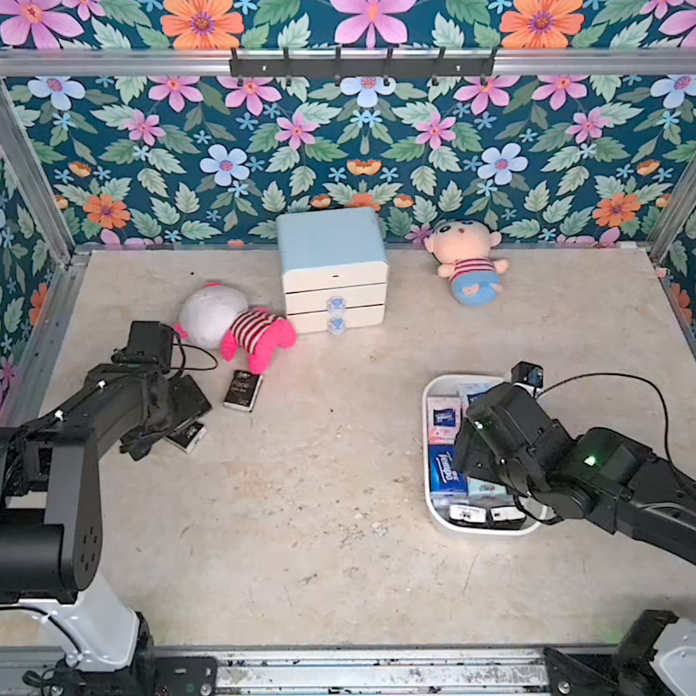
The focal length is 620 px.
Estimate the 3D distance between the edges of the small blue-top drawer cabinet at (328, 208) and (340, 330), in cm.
21.1
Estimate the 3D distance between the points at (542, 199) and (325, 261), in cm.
47.3
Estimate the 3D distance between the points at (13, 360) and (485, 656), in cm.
89.2
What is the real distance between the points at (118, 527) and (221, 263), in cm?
52.5
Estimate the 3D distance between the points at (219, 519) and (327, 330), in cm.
35.9
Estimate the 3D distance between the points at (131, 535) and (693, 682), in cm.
69.4
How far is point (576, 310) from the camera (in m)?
1.14
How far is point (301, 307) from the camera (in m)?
1.04
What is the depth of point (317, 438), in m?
0.97
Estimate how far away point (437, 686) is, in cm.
76.3
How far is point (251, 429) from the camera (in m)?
0.98
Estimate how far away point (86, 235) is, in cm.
125.3
